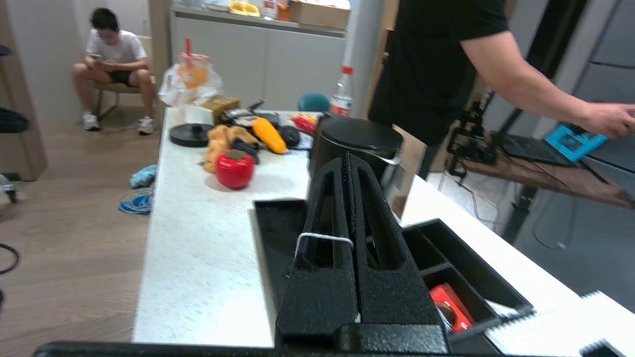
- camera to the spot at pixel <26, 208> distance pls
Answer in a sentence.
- The depth of the spot at pixel <26, 208> is 182.1cm.
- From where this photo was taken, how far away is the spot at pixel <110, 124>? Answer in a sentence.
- The distance from the camera to the spot at pixel <110, 124> comes out to 309.8cm.
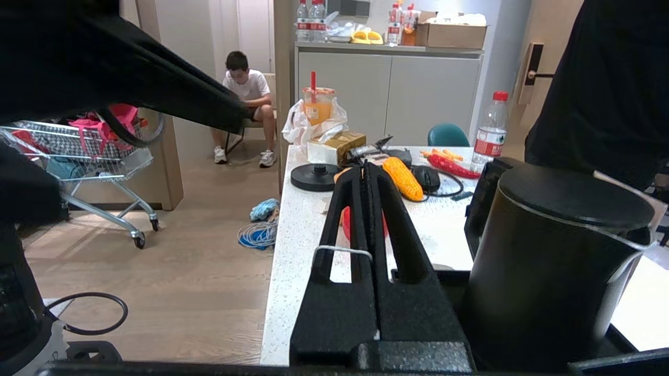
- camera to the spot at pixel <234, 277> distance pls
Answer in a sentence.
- The depth of the spot at pixel <234, 277> is 172.7cm.
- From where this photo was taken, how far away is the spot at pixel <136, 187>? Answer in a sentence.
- The distance from the camera to the spot at pixel <136, 187> comes out to 227.7cm.
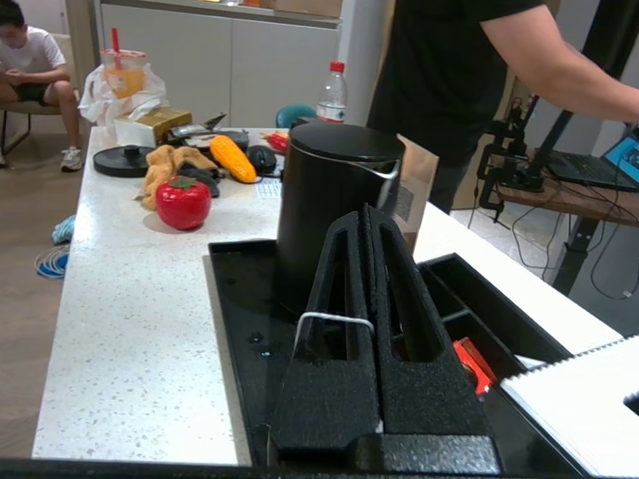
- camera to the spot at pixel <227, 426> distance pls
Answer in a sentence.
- The depth of the spot at pixel <227, 426> is 34.0cm.
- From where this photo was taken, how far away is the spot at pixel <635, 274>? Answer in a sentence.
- The distance from the camera to the spot at pixel <635, 274> comes out to 133.6cm.
